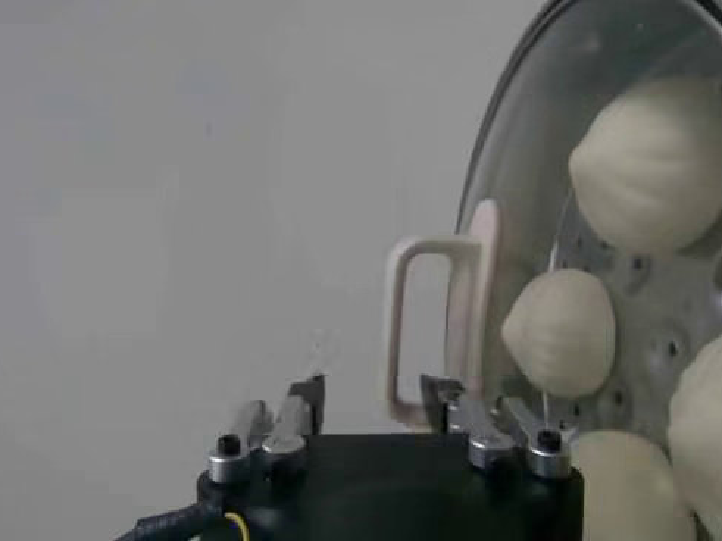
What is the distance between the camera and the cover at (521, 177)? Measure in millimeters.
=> 309 mm.
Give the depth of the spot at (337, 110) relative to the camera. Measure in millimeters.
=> 532 mm.
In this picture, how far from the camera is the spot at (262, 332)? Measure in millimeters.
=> 539 mm.
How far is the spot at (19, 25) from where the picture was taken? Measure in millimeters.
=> 513 mm.
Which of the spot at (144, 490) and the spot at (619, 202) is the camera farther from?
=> The spot at (144, 490).
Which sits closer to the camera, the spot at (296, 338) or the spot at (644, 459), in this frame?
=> The spot at (644, 459).
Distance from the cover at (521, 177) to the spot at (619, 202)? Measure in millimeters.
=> 98 mm.
